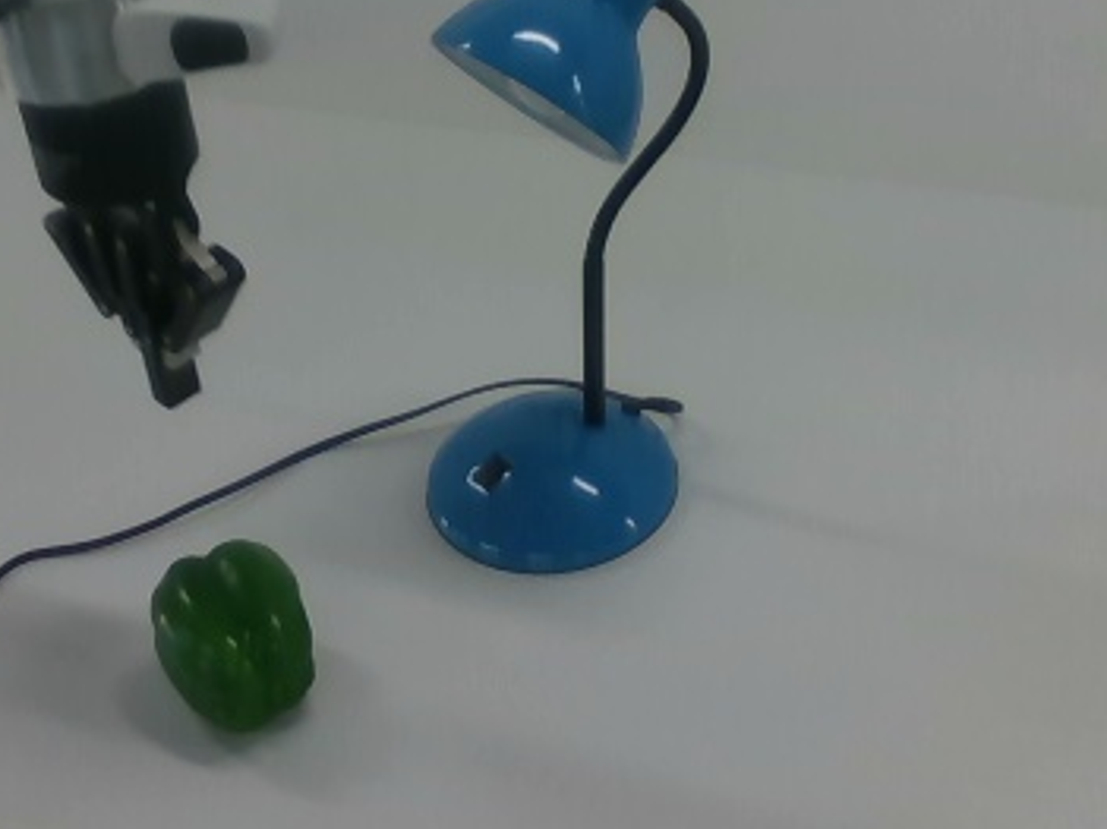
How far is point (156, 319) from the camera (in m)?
0.898
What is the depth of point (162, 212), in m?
0.855
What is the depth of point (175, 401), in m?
0.931
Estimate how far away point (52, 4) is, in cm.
79.3
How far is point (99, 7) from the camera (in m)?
0.798
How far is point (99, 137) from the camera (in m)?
0.830
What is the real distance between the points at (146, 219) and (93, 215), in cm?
4.3
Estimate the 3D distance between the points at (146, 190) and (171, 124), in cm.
3.1
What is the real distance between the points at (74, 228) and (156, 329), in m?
0.070
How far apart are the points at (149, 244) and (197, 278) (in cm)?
3.0
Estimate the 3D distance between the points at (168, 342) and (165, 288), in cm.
2.5
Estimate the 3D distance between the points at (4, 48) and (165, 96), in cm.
7.3
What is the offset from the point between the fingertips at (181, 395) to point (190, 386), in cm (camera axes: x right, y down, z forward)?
0.6, -0.6, -1.4
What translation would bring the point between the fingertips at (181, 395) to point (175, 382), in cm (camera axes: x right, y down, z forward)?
-0.1, -0.8, -1.7
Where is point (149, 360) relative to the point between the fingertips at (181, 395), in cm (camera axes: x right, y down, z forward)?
-1.3, -1.8, -1.8
